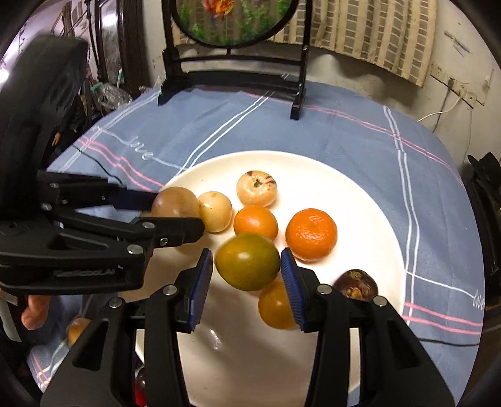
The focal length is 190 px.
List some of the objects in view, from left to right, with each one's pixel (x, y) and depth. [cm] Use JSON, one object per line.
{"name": "clear plastic bag", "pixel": [111, 98], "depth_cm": 84.6}
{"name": "black decorative stand", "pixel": [177, 80], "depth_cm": 41.7}
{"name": "pale yellow fruit", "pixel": [216, 208], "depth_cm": 16.6}
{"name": "white plate", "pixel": [232, 358], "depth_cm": 11.7}
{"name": "small orange fruit", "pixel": [259, 220], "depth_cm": 15.6}
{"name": "small orange fruit", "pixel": [274, 309], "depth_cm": 11.7}
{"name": "small orange fruit", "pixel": [311, 234], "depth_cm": 14.4}

